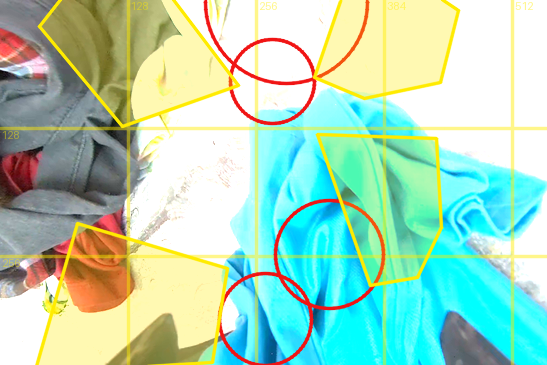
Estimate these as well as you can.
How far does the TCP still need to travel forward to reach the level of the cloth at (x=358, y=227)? 65mm
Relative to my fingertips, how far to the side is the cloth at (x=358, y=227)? right by 32mm
